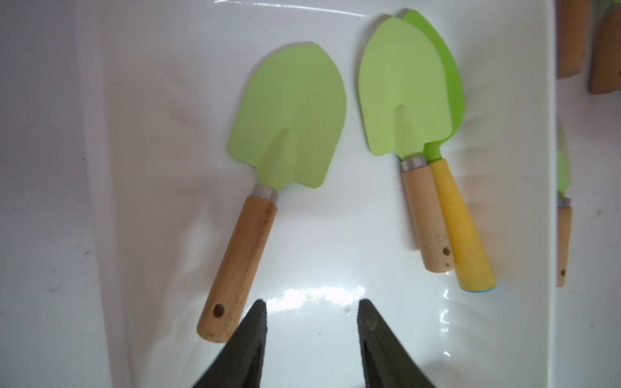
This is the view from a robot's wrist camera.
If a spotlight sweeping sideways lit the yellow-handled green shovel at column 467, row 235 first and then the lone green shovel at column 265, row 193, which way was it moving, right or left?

left

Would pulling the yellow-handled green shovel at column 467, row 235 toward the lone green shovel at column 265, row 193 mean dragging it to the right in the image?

no

